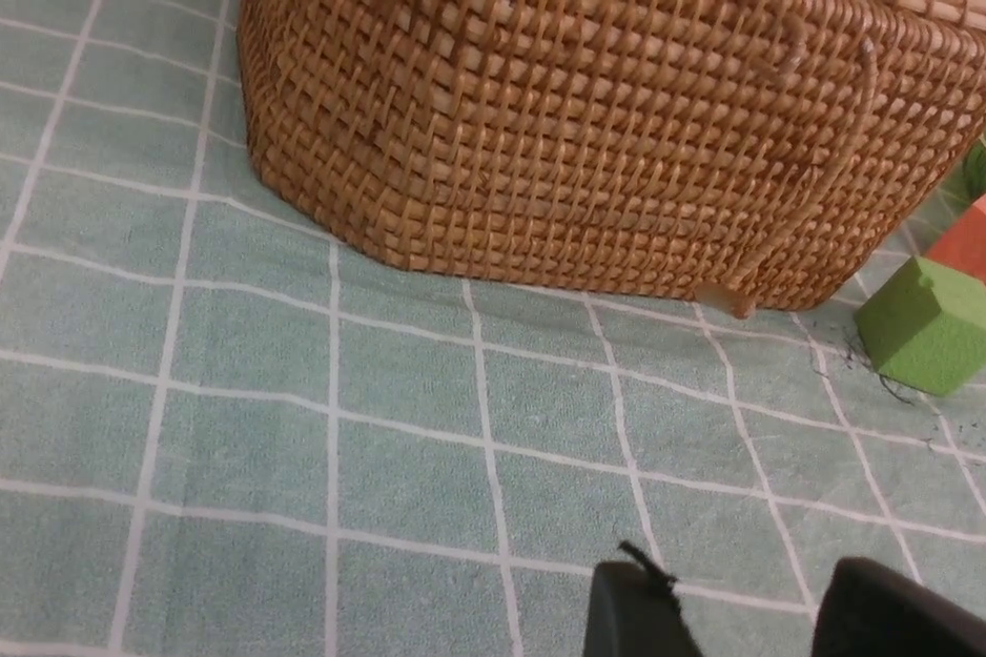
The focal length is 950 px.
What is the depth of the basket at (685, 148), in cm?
32.8
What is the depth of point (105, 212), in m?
0.295
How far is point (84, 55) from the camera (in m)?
0.349
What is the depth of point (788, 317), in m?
0.379
